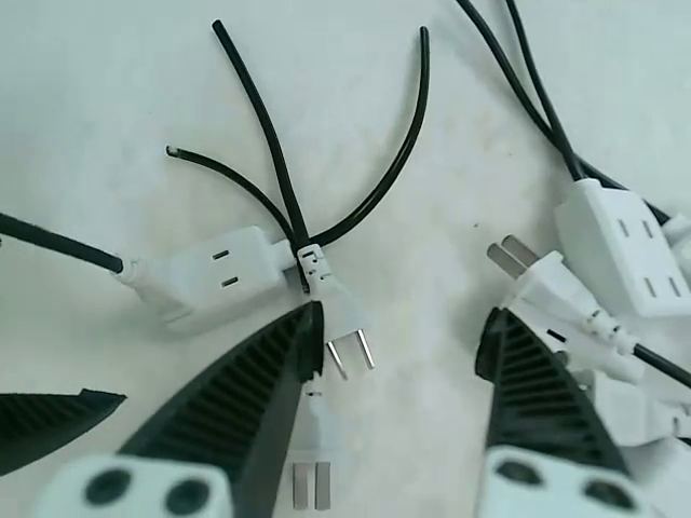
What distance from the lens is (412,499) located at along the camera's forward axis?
0.175 meters

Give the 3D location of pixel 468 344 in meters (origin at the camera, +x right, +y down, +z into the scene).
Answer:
(0.042, 0.033, 0.185)

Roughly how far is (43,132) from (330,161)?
0.145m

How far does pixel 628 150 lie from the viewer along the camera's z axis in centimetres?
19.5

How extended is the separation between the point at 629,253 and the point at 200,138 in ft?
0.599

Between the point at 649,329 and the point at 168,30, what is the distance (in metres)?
0.252

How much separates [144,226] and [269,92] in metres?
0.083

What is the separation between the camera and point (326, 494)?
0.588ft

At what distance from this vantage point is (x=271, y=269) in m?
0.191

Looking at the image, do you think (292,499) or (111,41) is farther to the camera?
(111,41)

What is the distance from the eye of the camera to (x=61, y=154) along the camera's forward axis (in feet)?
0.766

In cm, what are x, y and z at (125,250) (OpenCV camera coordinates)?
(-10.2, -0.4, 21.6)

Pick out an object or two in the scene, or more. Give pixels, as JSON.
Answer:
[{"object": "black cord", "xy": [64, 242]}, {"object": "loose plug", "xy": [327, 299]}]

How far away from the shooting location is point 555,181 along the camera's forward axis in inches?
7.72

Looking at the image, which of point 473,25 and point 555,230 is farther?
point 473,25

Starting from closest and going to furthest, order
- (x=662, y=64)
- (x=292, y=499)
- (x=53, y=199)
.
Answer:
(x=292, y=499), (x=662, y=64), (x=53, y=199)

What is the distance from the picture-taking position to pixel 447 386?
0.183 meters

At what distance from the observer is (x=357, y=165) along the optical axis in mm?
210
